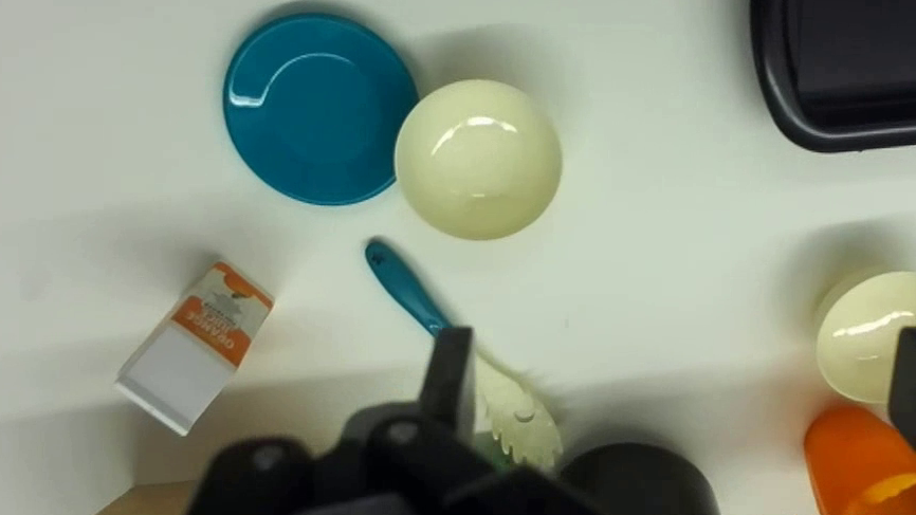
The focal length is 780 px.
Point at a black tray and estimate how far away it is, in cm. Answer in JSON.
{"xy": [886, 120], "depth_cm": 39.2}
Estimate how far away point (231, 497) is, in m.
0.099
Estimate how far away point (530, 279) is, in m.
0.443
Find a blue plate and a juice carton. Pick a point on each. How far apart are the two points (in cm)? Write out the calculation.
Blue plate: pixel (321, 109), depth ≈ 39.7 cm
Juice carton: pixel (198, 348), depth ≈ 36.6 cm
Offset across the image ≈ 12.8 cm
Depth offset = 39.7 - 36.6 = 3.1 cm
Straight-line distance = √(offset across the image² + depth offset²) = √(12.8² + 3.1²) = 13.2 cm
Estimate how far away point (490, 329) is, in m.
0.455
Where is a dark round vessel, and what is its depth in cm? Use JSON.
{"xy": [638, 483], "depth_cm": 44.1}
